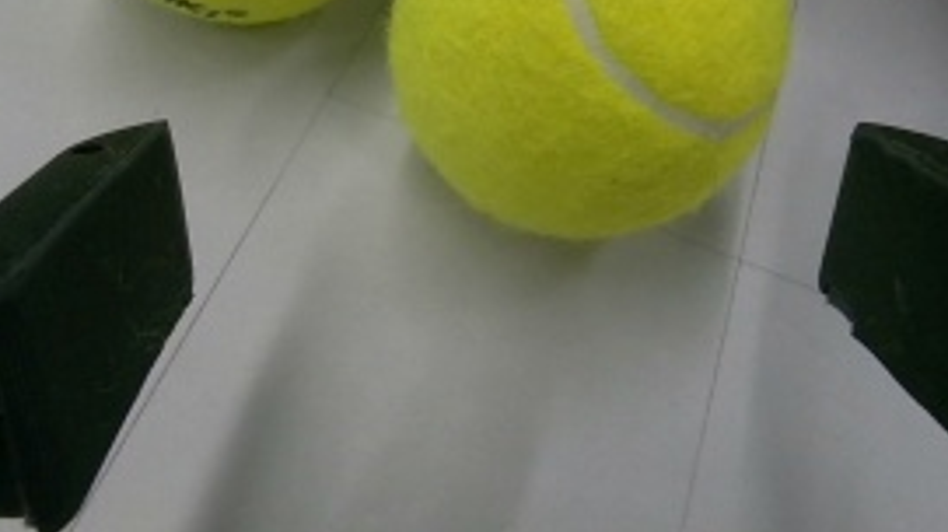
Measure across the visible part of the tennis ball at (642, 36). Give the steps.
Real size ≈ 6.1 cm
Endpoints: (390, 36), (788, 36)
Apparent size = 788 - 390 = 398 px
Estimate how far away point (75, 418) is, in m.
0.073
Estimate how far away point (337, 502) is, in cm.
12.4
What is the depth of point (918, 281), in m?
0.082
